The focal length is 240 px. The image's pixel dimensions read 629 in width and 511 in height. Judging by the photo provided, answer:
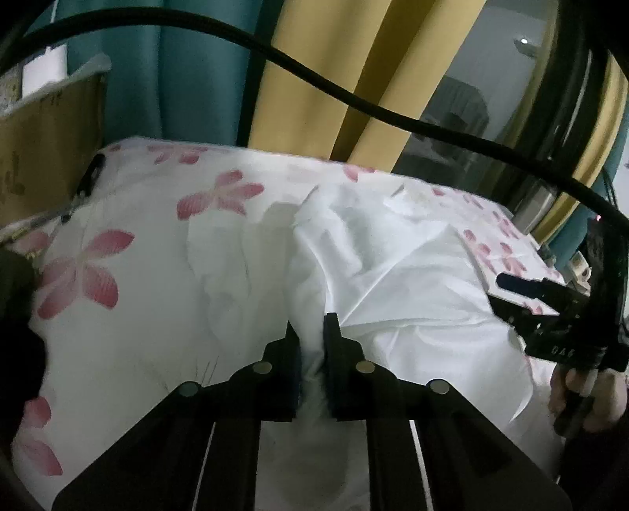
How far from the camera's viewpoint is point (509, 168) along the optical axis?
0.781 meters

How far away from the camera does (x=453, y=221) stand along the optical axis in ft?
1.189

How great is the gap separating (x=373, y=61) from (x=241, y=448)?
41.1 centimetres

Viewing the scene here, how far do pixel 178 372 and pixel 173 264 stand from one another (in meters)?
0.084

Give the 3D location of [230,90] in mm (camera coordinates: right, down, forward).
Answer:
(-106, -219, 249)

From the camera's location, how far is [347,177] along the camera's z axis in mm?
352

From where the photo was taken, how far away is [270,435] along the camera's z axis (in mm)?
100

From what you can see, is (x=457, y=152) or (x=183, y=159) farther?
(x=457, y=152)

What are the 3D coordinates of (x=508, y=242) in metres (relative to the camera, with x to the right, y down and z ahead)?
(0.418, -0.032, 0.389)

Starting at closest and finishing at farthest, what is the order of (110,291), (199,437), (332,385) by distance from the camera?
(199,437), (332,385), (110,291)

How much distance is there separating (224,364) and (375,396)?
3.94 inches

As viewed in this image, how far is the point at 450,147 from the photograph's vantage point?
0.712 meters

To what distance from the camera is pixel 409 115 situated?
310 mm

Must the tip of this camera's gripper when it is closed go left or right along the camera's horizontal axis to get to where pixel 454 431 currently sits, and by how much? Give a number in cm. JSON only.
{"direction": "right", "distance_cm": 4.0}

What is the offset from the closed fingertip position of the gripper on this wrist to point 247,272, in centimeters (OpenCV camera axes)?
(-4.9, -2.3, 5.1)

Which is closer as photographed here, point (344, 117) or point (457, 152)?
point (344, 117)

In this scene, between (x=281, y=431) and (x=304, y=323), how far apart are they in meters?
0.062

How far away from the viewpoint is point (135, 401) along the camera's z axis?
0.301ft

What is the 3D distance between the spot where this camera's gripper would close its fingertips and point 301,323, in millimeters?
29

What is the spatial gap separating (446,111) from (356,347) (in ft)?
2.842

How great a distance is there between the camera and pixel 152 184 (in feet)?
0.713

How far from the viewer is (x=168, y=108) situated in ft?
0.775

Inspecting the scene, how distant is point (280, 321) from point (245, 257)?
62mm

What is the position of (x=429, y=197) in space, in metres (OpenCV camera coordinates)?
(0.217, -0.111, 0.399)

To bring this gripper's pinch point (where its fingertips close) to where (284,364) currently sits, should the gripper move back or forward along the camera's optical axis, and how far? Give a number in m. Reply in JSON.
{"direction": "back", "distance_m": 0.050}

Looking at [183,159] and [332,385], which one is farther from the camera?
[183,159]

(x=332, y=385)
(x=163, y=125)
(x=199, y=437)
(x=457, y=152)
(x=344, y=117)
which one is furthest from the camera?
(x=457, y=152)
